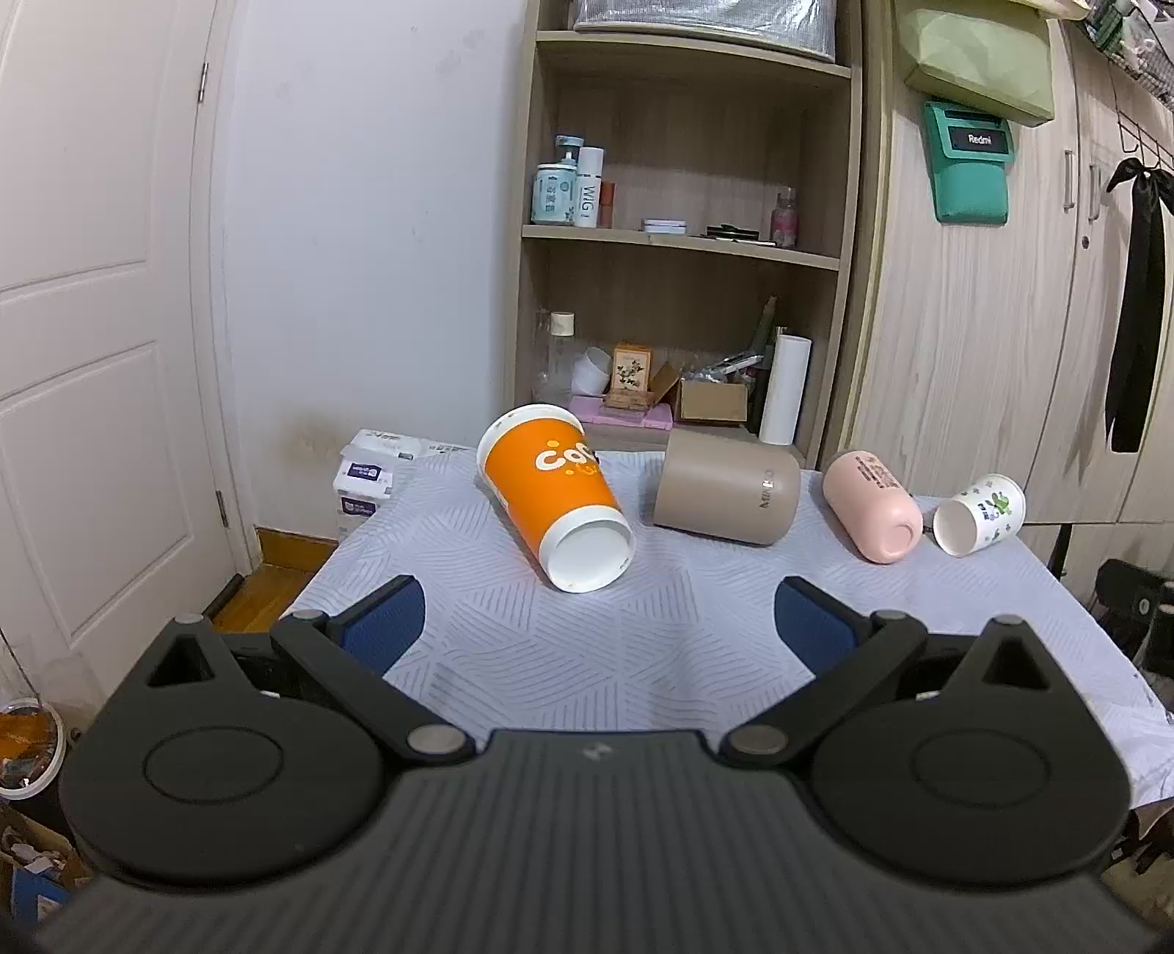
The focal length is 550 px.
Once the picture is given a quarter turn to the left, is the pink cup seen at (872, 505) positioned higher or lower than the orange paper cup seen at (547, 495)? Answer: higher
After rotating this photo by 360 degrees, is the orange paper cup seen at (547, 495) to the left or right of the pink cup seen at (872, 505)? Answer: left
